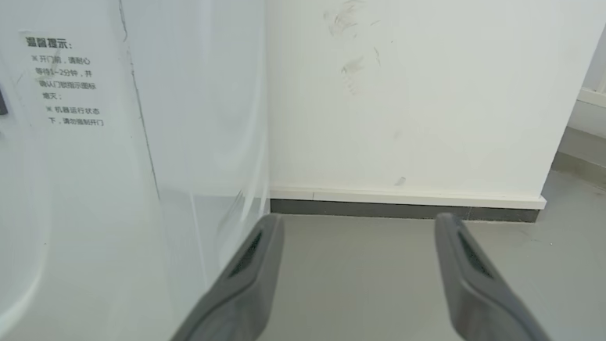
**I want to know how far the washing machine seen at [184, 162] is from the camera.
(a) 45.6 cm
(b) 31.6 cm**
(b)

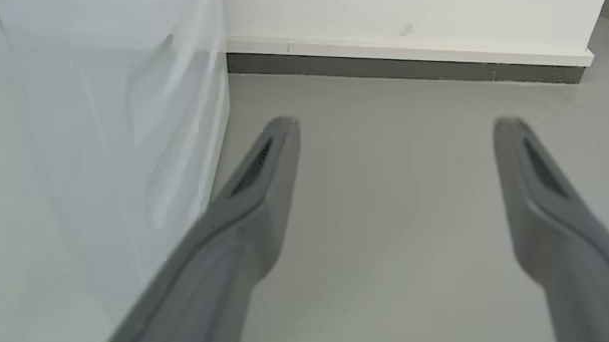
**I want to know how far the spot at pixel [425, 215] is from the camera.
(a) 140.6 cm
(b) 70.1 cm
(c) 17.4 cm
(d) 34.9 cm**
(b)

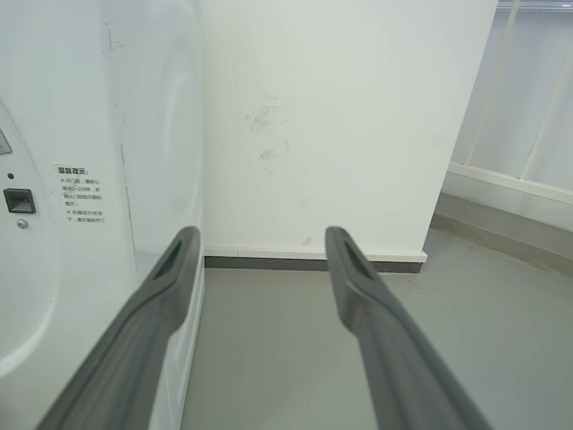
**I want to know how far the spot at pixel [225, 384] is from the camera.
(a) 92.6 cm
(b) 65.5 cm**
(b)

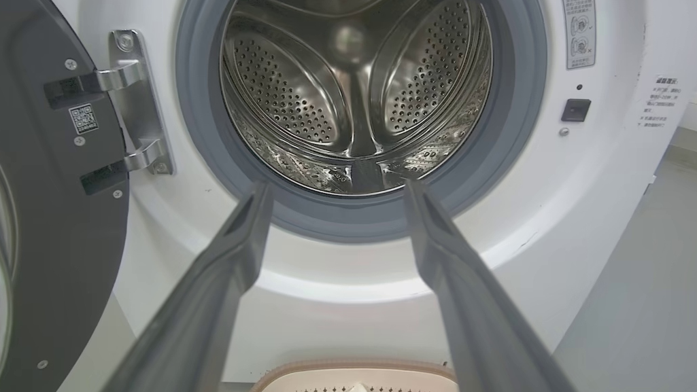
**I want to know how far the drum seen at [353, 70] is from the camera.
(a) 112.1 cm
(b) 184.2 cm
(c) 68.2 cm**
(c)

